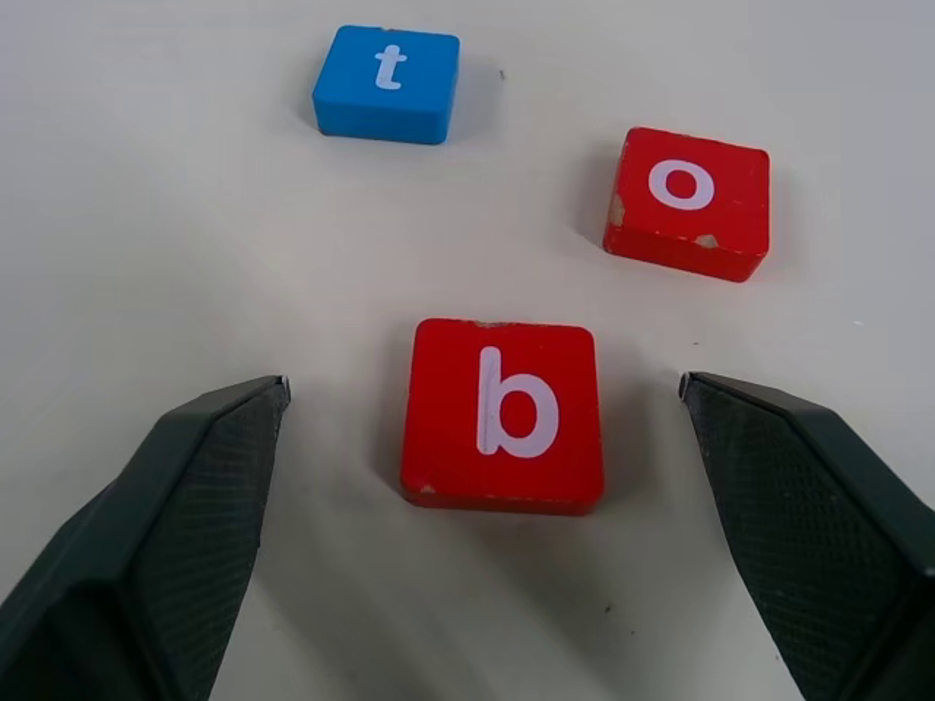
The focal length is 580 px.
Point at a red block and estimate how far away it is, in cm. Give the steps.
Pixel: (501, 416)
Endpoints: (408, 411), (597, 422)
Apparent span = √((597 − 408)² + (422 − 411)²) = 189 px
Physical span ≈ 3.0 cm
Distance = focal length × physical span ÷ apparent span = 580 × 3.0 ÷ 189 = 9.2 cm
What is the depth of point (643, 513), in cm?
9.4
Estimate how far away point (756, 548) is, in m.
0.079
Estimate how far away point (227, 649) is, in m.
0.081
